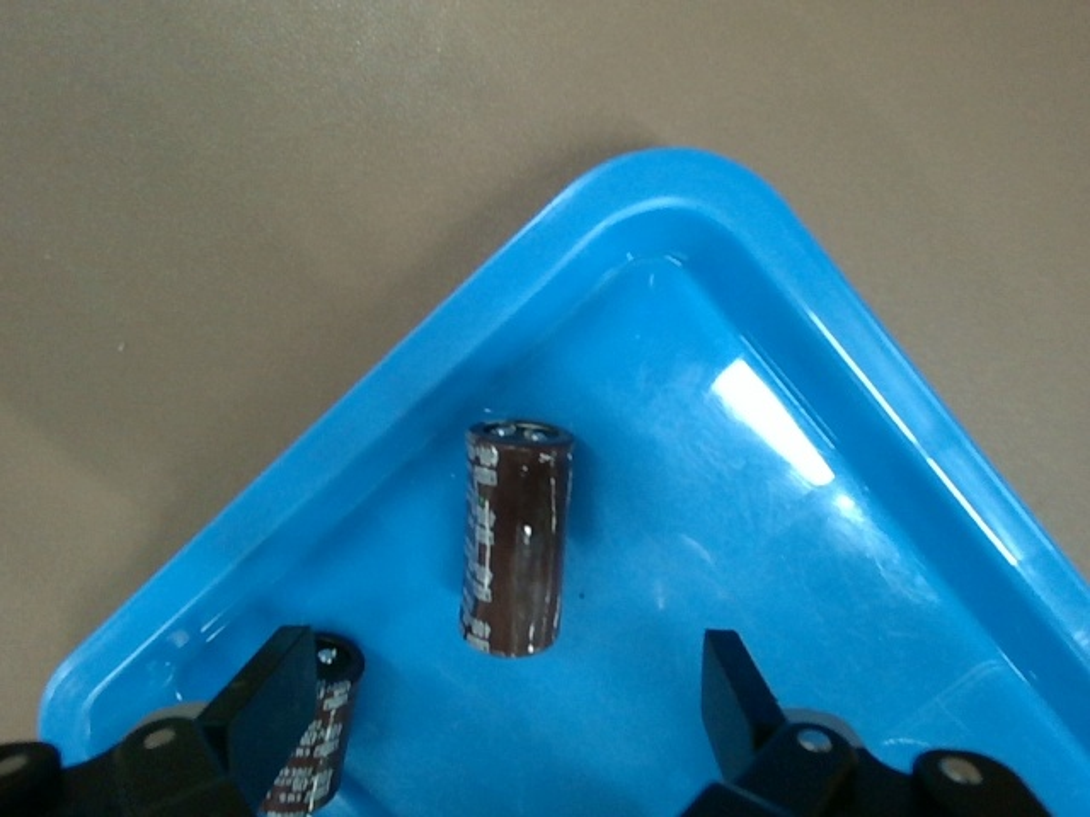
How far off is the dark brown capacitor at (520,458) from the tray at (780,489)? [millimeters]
83

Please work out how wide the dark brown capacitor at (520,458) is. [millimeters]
26

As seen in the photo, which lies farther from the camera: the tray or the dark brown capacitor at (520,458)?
tray

